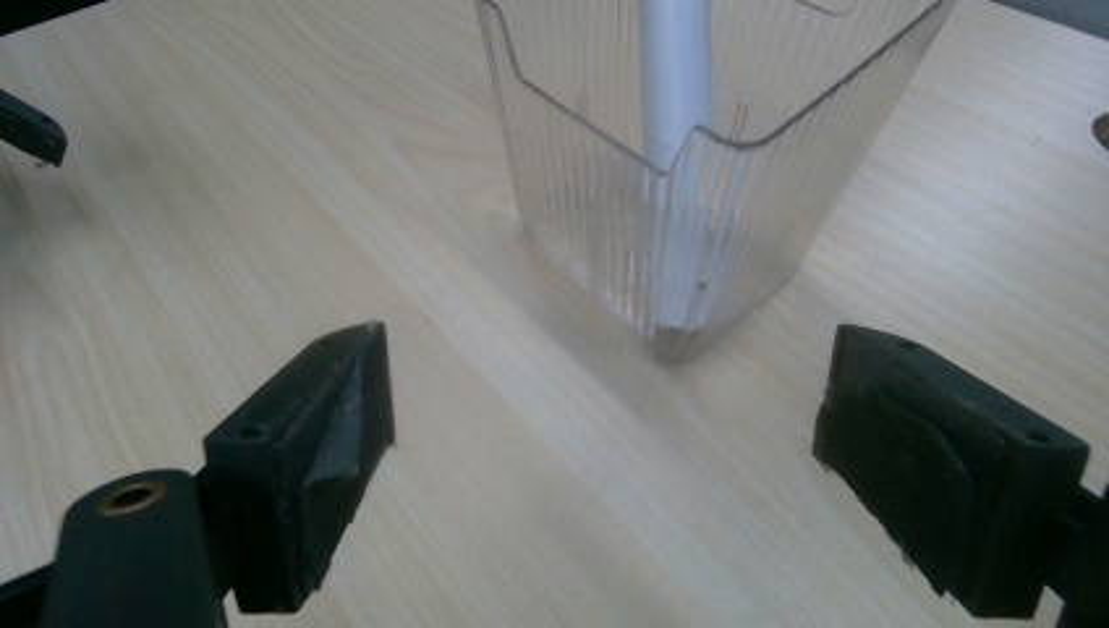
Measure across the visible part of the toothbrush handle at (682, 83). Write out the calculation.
True span ~ 2.2 cm
Edges: (643, 85), (711, 83)
Apparent span = sqrt((711 - 643)**2 + (85 - 83)**2) = 68 px
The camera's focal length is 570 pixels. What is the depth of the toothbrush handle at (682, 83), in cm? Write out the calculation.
Depth = focal length * true span / apparent span = 570 * 2.2 / 68 = 18.4 cm
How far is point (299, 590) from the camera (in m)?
0.068
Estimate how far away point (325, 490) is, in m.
0.074
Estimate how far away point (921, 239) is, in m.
0.248
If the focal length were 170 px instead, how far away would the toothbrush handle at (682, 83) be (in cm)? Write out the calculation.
Depth = focal length * true span / apparent span = 170 * 2.2 / 68 = 5.5 cm
